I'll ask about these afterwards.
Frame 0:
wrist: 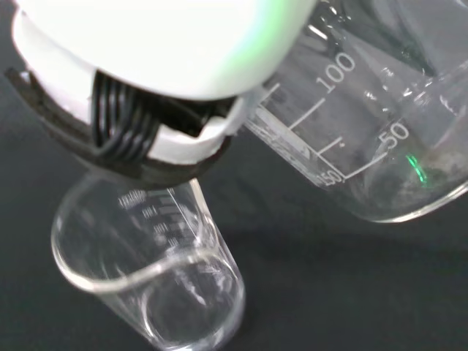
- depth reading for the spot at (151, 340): 0.263 metres
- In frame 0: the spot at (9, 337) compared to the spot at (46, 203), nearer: The spot at (9, 337)
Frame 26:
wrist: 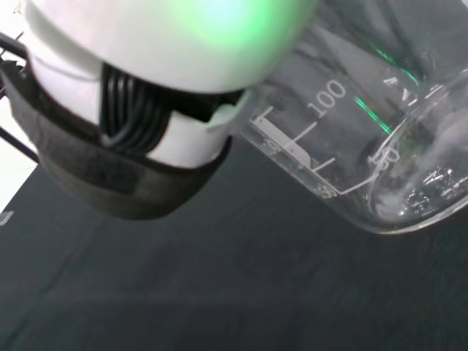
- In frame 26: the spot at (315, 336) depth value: 0.202 metres
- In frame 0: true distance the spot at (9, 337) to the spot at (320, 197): 0.221 metres
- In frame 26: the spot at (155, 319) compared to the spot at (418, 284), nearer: The spot at (418, 284)
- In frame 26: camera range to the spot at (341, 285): 0.211 metres
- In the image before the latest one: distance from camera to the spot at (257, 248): 0.287 metres
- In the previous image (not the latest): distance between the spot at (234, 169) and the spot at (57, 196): 0.147 metres
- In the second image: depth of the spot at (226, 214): 0.300 metres
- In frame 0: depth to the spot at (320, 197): 0.300 metres
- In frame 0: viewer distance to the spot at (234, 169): 0.333 metres
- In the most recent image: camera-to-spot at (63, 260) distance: 0.392 metres
